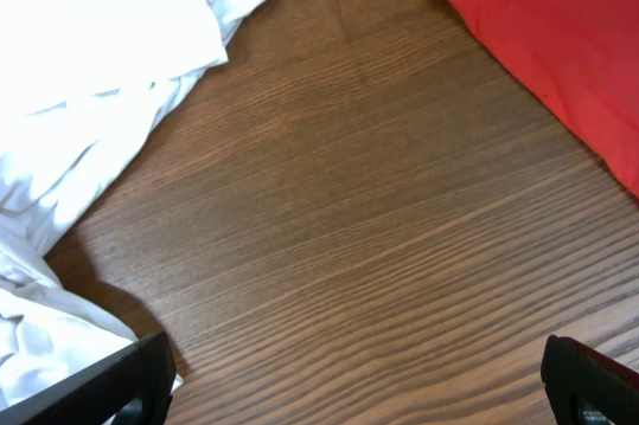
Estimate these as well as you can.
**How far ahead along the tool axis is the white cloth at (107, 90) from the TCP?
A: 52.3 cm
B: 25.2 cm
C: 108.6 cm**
B

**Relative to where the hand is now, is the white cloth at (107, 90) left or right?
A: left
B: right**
A

